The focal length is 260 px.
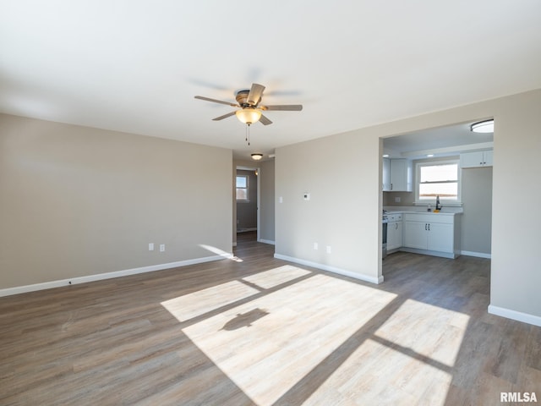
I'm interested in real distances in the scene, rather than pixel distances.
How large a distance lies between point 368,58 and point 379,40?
0.75 feet

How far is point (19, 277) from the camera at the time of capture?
138 inches

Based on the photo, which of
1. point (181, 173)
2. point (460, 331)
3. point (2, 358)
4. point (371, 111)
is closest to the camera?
point (2, 358)

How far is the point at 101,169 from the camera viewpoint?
4113 mm

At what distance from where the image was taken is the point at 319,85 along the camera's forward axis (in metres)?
2.52

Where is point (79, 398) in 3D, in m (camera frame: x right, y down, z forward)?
(-1.23, 1.26, 1.67)

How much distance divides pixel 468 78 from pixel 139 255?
16.5 feet

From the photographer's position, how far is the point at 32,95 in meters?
2.78

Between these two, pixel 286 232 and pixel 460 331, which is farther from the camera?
pixel 286 232

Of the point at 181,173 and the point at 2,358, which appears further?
the point at 181,173

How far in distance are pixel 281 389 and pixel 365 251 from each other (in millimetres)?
2729

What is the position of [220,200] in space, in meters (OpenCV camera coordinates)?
(-1.07, -0.06, 5.53)

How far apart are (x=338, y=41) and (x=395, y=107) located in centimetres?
166

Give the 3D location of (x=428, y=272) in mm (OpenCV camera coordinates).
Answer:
(2679, 1185, 4414)

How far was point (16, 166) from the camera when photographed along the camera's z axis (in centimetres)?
348

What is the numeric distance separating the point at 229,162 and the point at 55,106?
3.05 m

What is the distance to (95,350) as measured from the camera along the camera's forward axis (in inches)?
86.5

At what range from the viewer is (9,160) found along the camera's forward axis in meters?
3.44

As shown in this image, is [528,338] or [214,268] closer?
[528,338]

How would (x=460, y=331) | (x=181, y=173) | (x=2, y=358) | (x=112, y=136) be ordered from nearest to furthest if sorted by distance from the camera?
(x=2, y=358), (x=460, y=331), (x=112, y=136), (x=181, y=173)

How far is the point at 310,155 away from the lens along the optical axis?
4828mm

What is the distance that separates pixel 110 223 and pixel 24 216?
1017 millimetres

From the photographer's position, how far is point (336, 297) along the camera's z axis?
10.9ft
